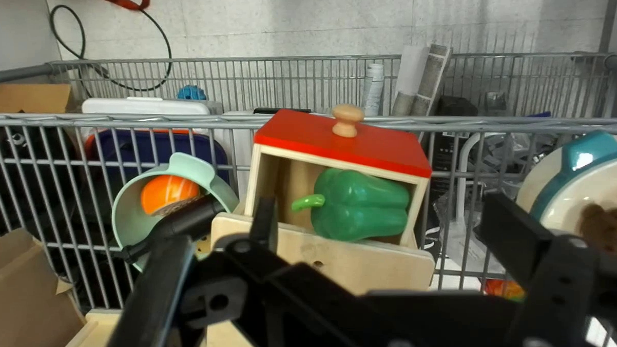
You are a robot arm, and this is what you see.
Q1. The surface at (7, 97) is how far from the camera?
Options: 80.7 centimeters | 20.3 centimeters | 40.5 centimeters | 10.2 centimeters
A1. 80.7 centimeters

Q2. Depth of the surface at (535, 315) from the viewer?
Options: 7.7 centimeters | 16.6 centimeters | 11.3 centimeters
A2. 7.7 centimeters

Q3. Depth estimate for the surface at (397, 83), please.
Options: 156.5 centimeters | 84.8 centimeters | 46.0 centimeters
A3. 84.8 centimeters

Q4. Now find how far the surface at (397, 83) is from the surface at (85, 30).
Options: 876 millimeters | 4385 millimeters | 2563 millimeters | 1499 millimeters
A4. 876 millimeters

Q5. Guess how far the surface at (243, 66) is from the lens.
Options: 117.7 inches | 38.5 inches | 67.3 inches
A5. 38.5 inches

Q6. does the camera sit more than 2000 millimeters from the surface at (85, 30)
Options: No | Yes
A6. No

